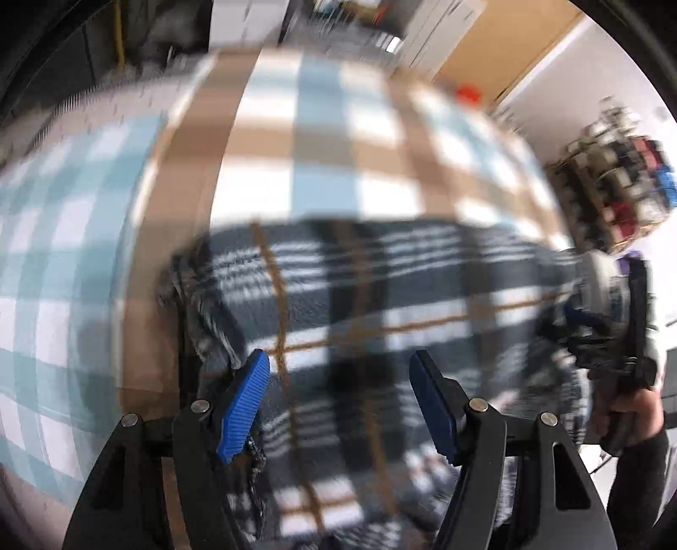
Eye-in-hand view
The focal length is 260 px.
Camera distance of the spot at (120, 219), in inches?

5 in

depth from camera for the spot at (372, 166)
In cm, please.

20 cm

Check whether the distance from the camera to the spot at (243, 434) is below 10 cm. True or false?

True

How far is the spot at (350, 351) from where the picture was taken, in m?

0.14 m

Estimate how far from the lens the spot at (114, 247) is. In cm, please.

12 cm

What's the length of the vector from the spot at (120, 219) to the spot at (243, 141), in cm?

11 cm

